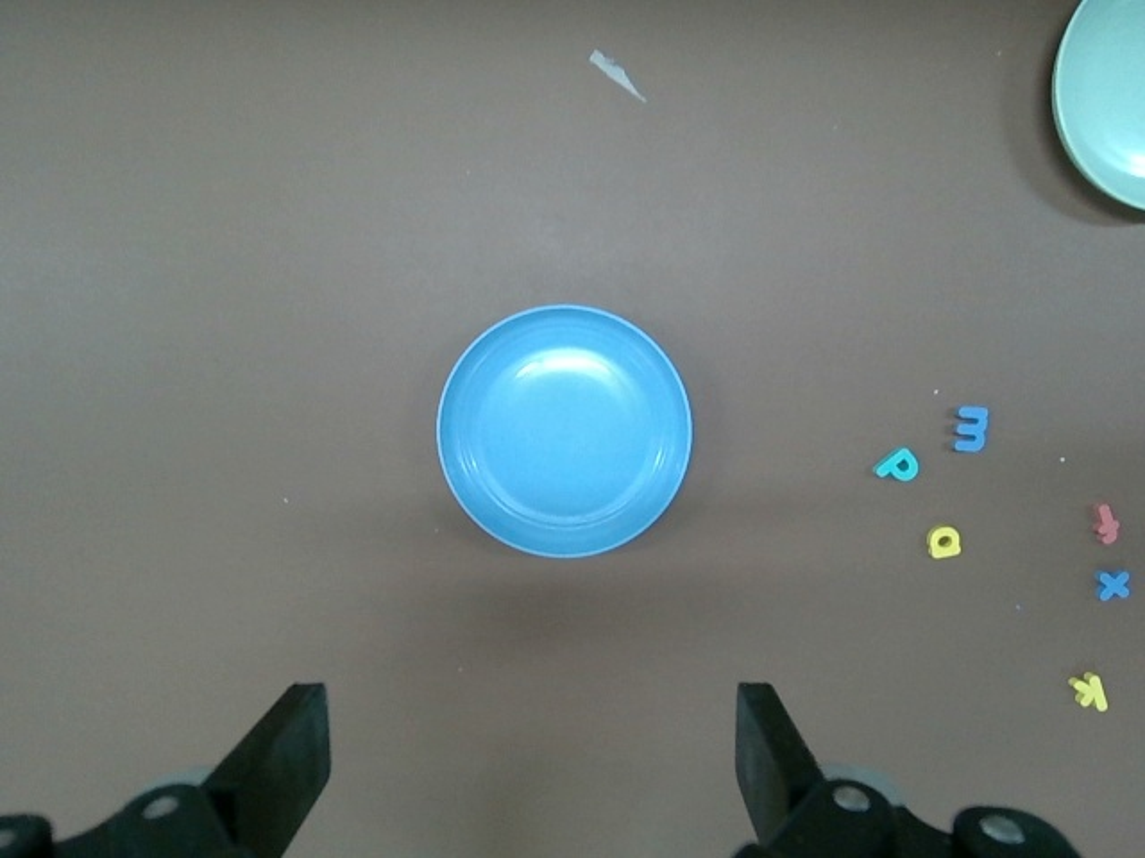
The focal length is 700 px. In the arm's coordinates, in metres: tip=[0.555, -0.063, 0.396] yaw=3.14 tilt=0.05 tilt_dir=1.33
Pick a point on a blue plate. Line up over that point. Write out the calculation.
Blue plate: at (562, 415)
Where the gripper would land: (571, 445)
Gap right in the picture: about -0.006 m
Gap up in the picture: about 0.024 m
Picture right, in the arm's axes = (cos(yaw), sin(yaw)) = (cos(3.14), sin(3.14)) = (-1.000, 0.002)
Picture up, in the arm's axes = (-sin(yaw), cos(yaw)) = (-0.002, -1.000)
Move = gap right * picture right + gap up * picture up = -0.006 * (-1.000, 0.002) + 0.024 * (-0.002, -1.000) = (0.006, -0.024) m
New position = tip + move = (0.555, -0.063) + (0.006, -0.024) = (0.561, -0.087) m
Distance to move = sqrt(0.006^2 + (-0.024)^2) = 0.025 m
Lined up already (within 0.02 m)? 0.025 >= 0.02, so no
